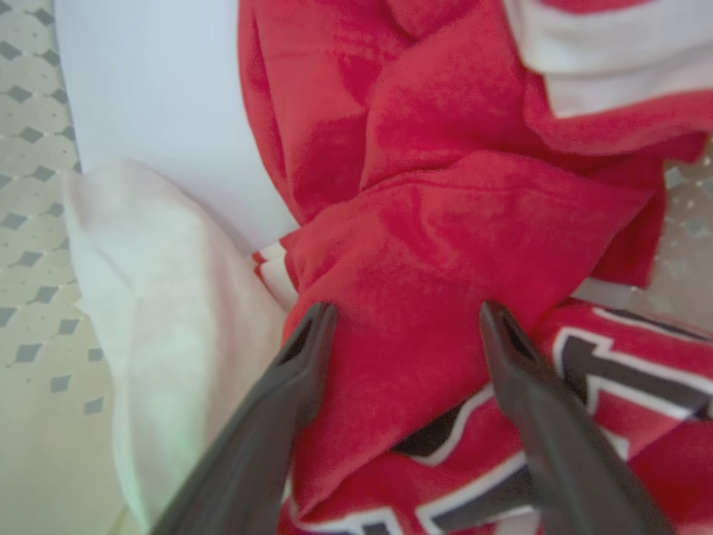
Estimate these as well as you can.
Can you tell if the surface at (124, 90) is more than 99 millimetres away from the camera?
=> Yes.
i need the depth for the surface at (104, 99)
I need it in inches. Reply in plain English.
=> From where the picture was taken, the surface at (104, 99) is about 6.1 inches away.
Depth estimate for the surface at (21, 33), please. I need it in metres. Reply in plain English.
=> In camera coordinates, the surface at (21, 33) has a depth of 0.130 metres.
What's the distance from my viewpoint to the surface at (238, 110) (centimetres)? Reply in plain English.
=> In camera coordinates, the surface at (238, 110) has a depth of 15.9 centimetres.
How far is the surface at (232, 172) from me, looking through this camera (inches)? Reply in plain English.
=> The surface at (232, 172) lies at roughly 6.7 inches from the camera.
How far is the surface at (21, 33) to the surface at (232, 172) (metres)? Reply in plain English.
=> The direct distance between the surface at (21, 33) and the surface at (232, 172) works out to 0.080 metres.
